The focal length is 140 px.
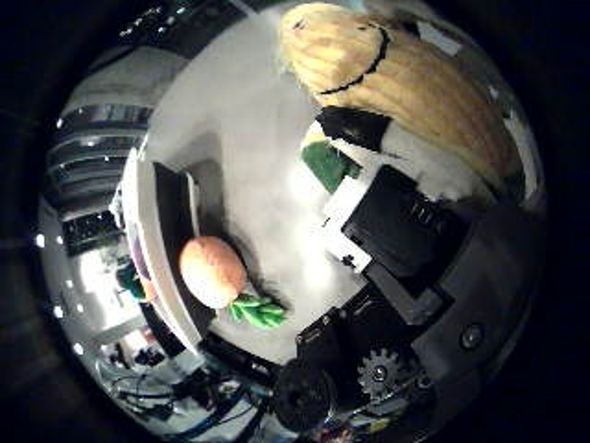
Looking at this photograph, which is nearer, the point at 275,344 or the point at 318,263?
the point at 318,263

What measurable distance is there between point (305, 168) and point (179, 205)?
0.19 metres

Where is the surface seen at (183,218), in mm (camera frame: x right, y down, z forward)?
(-174, 0, 184)

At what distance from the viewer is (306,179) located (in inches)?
5.92

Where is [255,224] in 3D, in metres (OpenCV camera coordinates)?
(-0.052, 0.008, 0.187)

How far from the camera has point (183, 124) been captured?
0.23 metres

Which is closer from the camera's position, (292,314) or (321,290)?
(321,290)

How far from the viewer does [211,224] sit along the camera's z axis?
0.743 ft

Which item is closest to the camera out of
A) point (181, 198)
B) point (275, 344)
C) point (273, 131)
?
point (273, 131)

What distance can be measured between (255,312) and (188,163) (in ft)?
0.99

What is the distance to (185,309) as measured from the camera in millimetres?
157

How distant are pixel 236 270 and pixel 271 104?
0.23 meters

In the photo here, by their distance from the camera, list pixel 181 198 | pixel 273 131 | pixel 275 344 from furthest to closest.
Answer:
1. pixel 275 344
2. pixel 181 198
3. pixel 273 131

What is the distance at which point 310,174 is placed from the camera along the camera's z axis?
14.8 cm

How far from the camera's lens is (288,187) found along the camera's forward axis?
0.525 ft

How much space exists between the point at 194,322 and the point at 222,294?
12.0 cm

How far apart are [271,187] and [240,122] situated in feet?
0.38

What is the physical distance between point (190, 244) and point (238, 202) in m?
0.09

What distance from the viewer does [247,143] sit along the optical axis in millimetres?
171

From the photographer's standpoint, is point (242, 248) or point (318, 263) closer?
point (318, 263)

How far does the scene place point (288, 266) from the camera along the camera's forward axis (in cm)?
17.7

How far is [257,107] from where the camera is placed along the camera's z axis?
0.16 meters

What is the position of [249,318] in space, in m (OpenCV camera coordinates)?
(-0.057, 0.131, 0.154)
